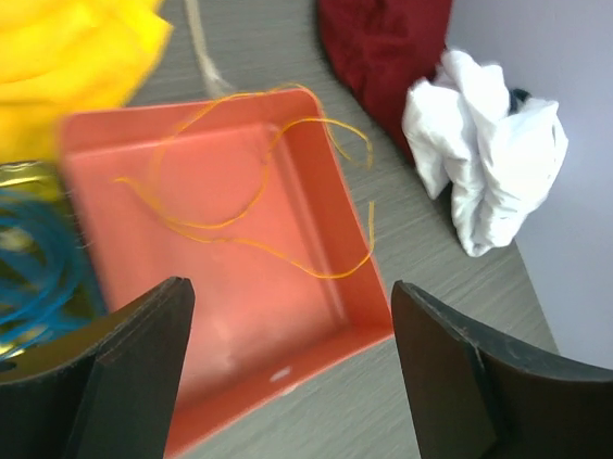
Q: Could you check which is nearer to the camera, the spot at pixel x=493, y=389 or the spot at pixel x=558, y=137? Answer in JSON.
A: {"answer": "spot at pixel x=493, y=389"}
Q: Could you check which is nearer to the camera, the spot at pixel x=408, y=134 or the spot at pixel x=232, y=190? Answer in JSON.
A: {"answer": "spot at pixel x=232, y=190"}
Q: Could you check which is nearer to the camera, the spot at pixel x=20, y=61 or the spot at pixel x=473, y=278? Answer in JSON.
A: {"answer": "spot at pixel x=20, y=61"}
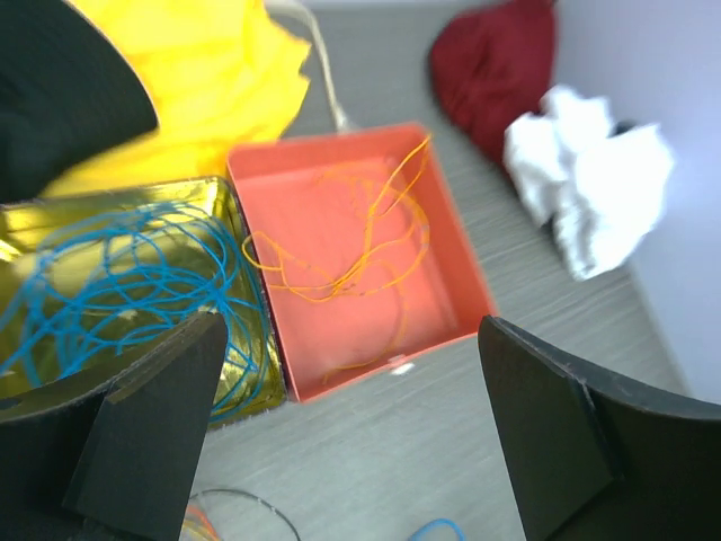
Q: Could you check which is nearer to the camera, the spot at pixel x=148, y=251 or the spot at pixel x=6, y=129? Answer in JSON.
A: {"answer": "spot at pixel x=6, y=129"}
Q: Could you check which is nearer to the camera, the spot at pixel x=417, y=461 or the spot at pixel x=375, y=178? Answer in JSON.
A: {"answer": "spot at pixel x=417, y=461"}
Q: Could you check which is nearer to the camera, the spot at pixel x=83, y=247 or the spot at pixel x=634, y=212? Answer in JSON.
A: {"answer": "spot at pixel x=83, y=247"}
